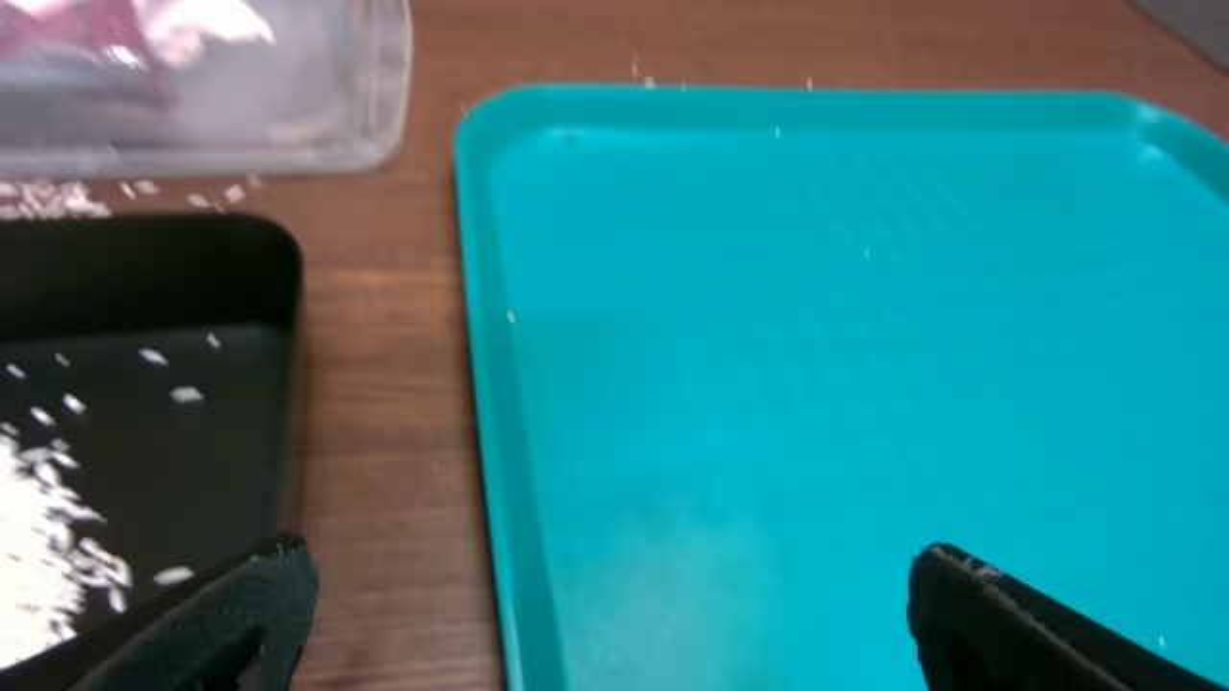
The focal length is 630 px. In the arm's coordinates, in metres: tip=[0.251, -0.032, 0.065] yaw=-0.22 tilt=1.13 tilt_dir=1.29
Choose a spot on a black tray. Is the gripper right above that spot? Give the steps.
Black tray: pixel (121, 286)
Spot straight below the gripper: (572, 671)
Offset right in the image ≈ -0.142 m
Offset up in the image ≈ 0.095 m
Image right, in the arm's axes = (cos(yaw), sin(yaw)) = (cos(-0.22), sin(-0.22)) = (0.976, -0.218)
Image up, in the arm's axes = (-sin(yaw), cos(yaw)) = (0.218, 0.976)
Move = offset right × image right + offset up × image up = -0.142 × (0.976, -0.218) + 0.095 × (0.218, 0.976) = (-0.118, 0.124) m
Target = tip + move = (0.251, -0.032) + (-0.118, 0.124) = (0.133, 0.092) m
Length of the move = √((-0.118)² + 0.124²) = 0.171 m
Lined up (within 0.02 m)? 0.171 ≥ 0.02, so no
